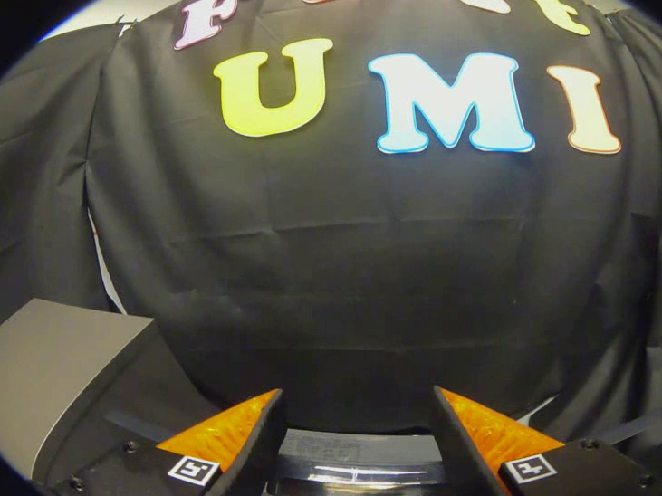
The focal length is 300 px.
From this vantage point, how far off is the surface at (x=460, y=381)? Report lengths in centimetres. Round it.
75 centimetres

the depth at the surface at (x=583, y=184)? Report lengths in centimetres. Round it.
51 centimetres

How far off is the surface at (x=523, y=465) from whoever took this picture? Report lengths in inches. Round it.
2 inches

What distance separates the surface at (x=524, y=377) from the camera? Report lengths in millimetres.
721 millimetres

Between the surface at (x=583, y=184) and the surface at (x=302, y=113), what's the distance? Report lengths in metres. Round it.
0.71 metres

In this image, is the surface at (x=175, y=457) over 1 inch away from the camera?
yes

